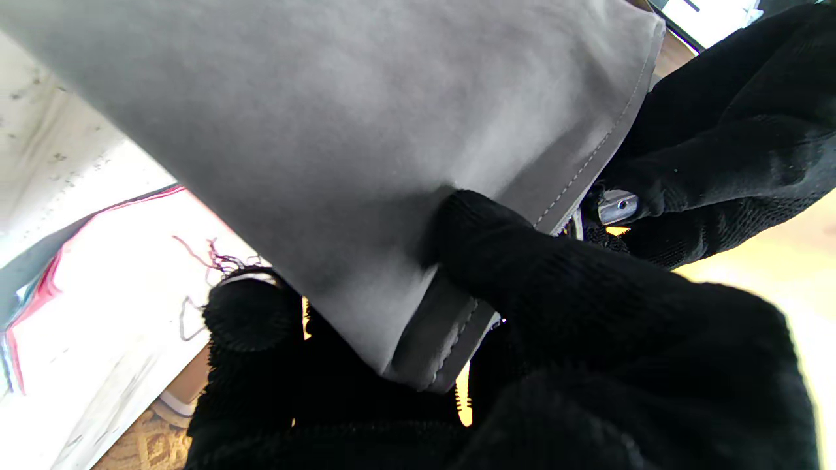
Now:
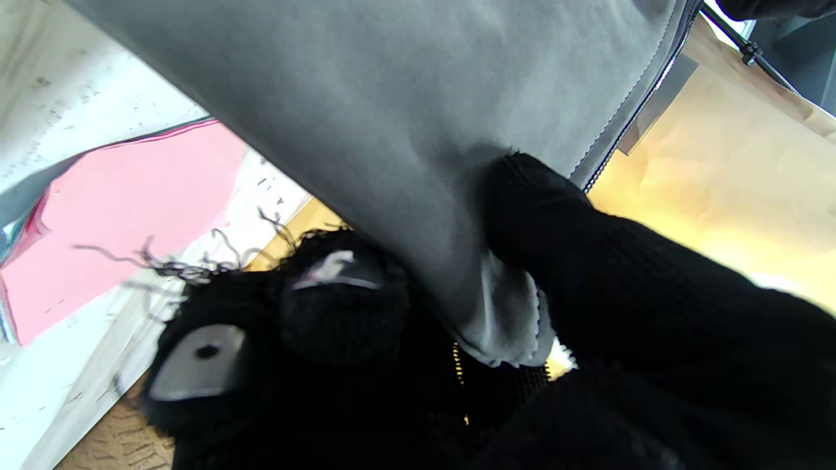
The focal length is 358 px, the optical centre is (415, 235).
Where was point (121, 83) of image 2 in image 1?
[131, 150]
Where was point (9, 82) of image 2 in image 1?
[28, 161]
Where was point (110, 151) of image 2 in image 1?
[119, 210]
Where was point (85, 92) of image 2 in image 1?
[97, 161]
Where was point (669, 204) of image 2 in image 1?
hidden
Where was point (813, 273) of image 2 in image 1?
[813, 293]
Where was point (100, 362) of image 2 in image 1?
[101, 403]
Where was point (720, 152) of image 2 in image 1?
hidden
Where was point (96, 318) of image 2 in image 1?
[99, 363]
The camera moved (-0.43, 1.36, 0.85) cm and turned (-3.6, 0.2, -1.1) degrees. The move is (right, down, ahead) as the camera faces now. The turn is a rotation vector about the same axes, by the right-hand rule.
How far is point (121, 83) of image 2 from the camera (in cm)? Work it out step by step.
Same point in image 1: (131, 150)
Lens distortion: small
Without the rotation = (131, 150) rotated by (3.6, -0.2, 1.1) degrees = (126, 120)
Parallax in y = 120 - 83 = 37 px
Pixels from centre = 120 - 235 = -115 px
Depth = (focal length × move down - pixels from centre × move ahead) / parallax = (358 × 1.36 - (-115) × 0.85) / 37 = (486.88 - (-97.75)) / 37 = 584.63 / 37 = 15.8 cm
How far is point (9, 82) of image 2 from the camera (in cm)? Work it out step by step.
Same point in image 1: (28, 161)
Lens distortion: too large to triangulate
Depth ≈ 11.7 cm
